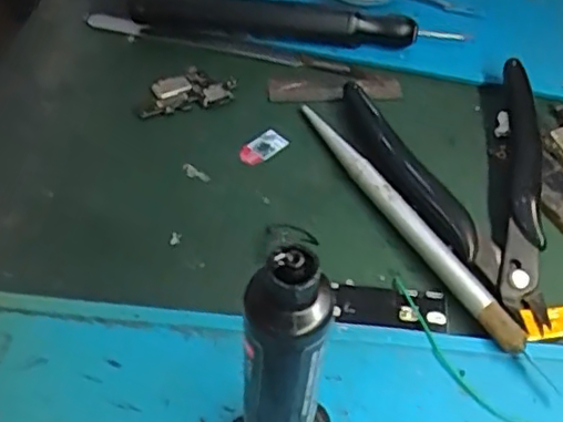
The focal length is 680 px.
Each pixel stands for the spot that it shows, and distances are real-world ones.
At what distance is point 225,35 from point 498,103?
122mm

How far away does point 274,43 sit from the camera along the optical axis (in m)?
0.30

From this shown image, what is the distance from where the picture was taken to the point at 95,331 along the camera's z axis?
215mm

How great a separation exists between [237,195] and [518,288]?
105 mm

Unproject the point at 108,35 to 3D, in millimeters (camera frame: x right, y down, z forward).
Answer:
(-76, -77, 305)

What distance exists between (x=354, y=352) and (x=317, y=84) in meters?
0.12

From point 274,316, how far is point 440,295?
11.1cm

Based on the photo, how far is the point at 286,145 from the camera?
27.1 centimetres

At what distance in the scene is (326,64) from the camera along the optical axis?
299 millimetres

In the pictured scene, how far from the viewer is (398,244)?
0.788ft

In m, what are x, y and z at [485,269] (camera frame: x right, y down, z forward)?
(0.070, 0.020, 0.233)

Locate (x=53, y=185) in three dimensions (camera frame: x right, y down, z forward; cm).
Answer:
(-8.2, -0.9, 25.2)

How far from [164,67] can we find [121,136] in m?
0.04

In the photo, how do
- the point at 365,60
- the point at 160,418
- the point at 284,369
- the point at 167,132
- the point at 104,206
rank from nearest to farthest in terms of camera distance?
the point at 284,369
the point at 160,418
the point at 104,206
the point at 167,132
the point at 365,60

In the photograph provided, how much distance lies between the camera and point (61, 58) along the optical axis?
296 mm

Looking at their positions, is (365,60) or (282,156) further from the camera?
(365,60)

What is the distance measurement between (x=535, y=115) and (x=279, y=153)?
0.360 feet

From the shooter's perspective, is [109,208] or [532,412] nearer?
[532,412]

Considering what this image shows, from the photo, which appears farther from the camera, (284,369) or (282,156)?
(282,156)

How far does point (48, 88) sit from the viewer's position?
284 mm

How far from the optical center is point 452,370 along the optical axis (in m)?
0.21

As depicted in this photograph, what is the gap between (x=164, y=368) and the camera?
209mm

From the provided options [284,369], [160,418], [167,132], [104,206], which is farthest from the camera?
[167,132]
